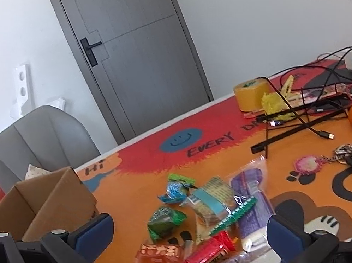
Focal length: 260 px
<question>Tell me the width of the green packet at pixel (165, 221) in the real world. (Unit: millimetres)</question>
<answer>45 mm wide.</answer>
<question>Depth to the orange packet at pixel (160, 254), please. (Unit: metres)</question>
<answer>That's 0.274 m.</answer>
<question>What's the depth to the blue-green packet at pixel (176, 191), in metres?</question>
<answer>It's 0.369 m away.</answer>
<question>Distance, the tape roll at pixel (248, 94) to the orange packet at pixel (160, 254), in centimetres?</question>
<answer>38.8 cm or so.</answer>
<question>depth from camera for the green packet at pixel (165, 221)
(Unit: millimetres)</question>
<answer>Somewhere near 309 mm.</answer>
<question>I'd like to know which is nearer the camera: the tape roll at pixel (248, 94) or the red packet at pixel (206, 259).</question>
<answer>The red packet.</answer>
